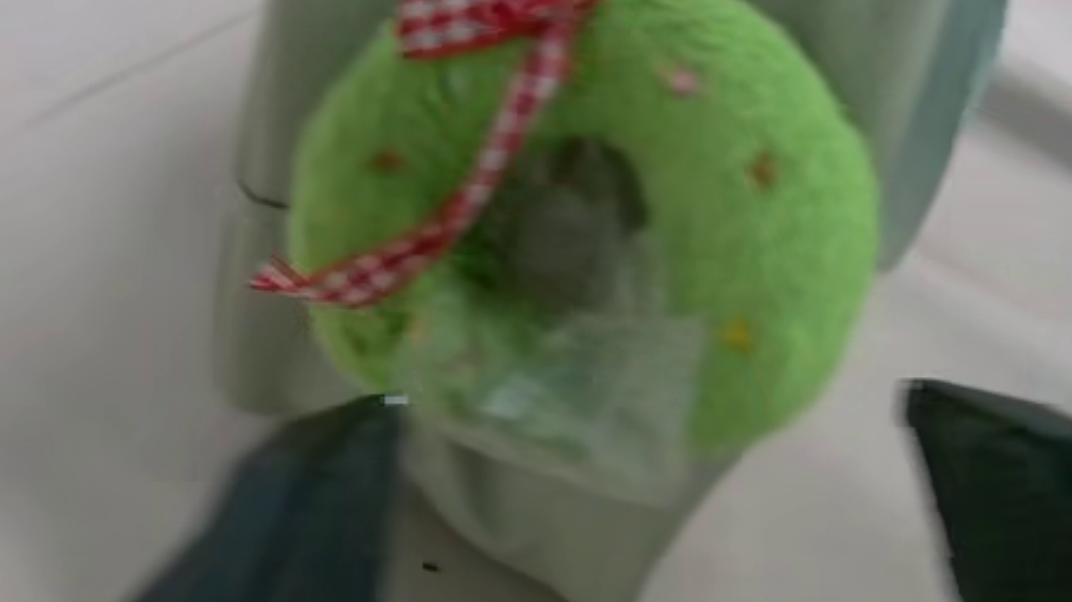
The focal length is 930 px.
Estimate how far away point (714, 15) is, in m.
0.099
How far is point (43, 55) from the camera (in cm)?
24.5
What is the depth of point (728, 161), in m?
0.099
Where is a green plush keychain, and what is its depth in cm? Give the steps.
Pixel: (723, 220)
Edge pixels: (358, 62), (828, 379)
Span in pixels = √((828 - 358)² + (379 - 62)²) = 567 px
Real span ≈ 6.5 cm
Depth = focal length × real span / span in pixels = 930 × 6.5 / 567 = 10.7 cm
